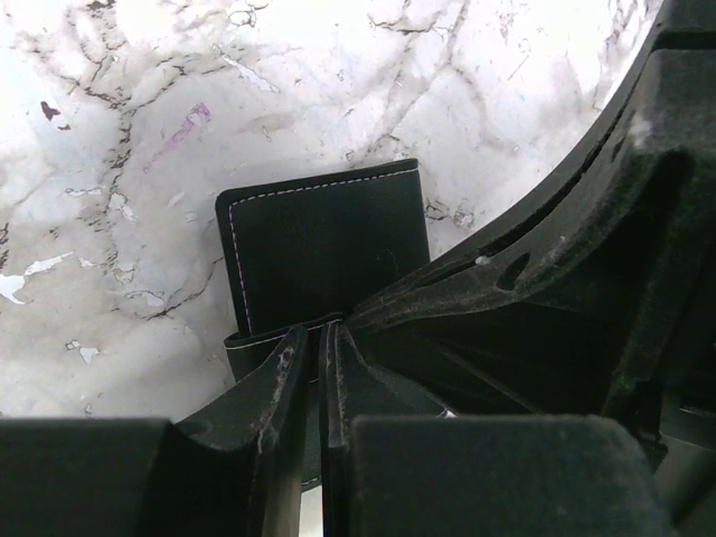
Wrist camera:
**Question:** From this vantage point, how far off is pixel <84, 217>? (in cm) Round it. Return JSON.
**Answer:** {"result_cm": 13}

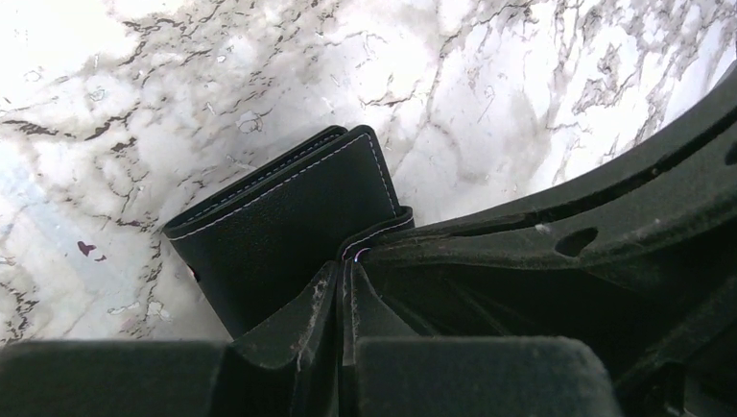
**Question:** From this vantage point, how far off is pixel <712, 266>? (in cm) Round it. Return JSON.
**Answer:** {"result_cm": 7}

